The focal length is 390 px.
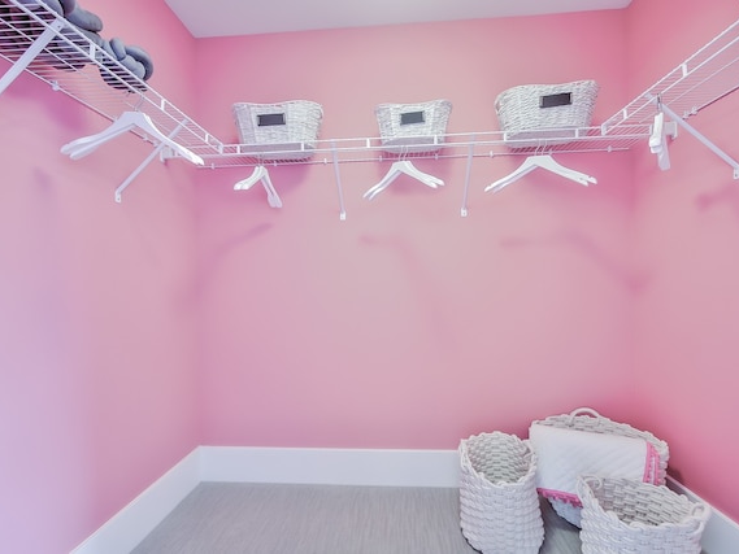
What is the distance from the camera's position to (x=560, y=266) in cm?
195

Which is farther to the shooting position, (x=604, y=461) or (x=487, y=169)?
(x=487, y=169)

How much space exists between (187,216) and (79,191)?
66cm

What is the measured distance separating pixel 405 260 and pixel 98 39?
144cm

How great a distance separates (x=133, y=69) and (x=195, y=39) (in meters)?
1.05

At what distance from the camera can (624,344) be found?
194 centimetres

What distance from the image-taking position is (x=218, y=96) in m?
2.08

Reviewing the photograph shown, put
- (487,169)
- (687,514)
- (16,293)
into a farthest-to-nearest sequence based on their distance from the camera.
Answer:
(487,169), (687,514), (16,293)

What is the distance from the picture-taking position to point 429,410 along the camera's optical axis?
201 cm

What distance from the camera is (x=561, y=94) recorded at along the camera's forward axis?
162 cm

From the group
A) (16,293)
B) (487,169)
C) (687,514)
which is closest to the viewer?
(16,293)

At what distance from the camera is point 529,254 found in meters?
1.96

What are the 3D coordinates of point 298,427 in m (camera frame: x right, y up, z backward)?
(-0.38, -0.80, -2.06)

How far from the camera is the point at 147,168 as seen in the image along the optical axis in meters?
1.69

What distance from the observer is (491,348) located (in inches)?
78.0

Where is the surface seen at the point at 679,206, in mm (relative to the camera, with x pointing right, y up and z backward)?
(1296, 292, -1634)

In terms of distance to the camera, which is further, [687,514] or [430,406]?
[430,406]

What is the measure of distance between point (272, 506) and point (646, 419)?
1829 millimetres

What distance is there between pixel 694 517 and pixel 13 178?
2.36 metres

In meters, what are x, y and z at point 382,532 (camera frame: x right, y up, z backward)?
(0.06, -1.09, -1.67)

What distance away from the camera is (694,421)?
1.58 meters

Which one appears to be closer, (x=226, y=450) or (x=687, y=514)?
(x=687, y=514)

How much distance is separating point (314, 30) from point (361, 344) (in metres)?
1.65
